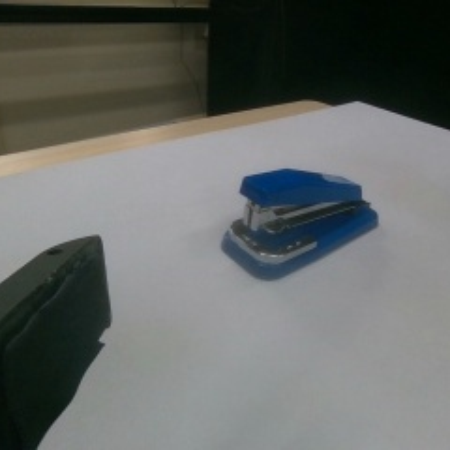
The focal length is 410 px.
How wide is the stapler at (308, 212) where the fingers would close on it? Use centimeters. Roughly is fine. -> 7 centimeters
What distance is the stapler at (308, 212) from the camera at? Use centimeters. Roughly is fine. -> 30 centimeters
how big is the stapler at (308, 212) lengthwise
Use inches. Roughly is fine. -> 4 inches
